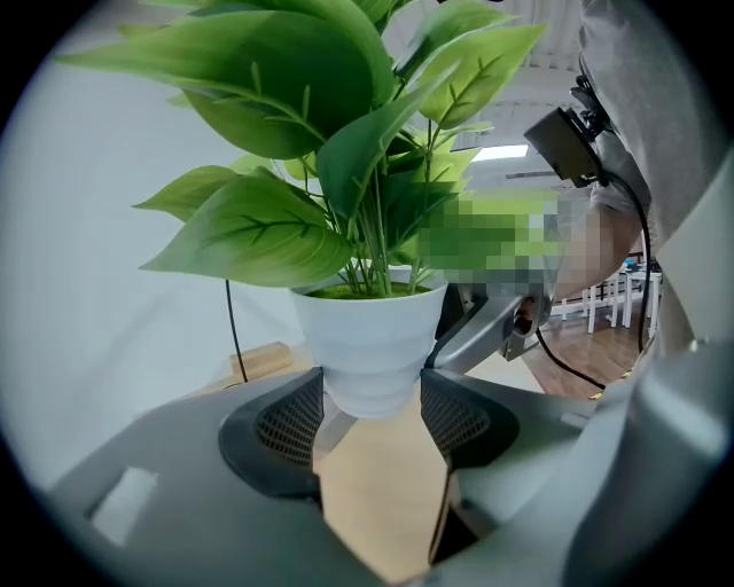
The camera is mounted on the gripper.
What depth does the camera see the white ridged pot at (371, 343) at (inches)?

2.9in or so.

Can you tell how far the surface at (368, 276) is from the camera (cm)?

Maybe 9.6cm.

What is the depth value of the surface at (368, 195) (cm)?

Close to 7.4cm.

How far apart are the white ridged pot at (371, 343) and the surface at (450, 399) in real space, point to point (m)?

It comes to 0.043m.

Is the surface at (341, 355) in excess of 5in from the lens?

Nope.

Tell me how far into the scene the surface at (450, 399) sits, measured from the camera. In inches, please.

It's 2.5in away.

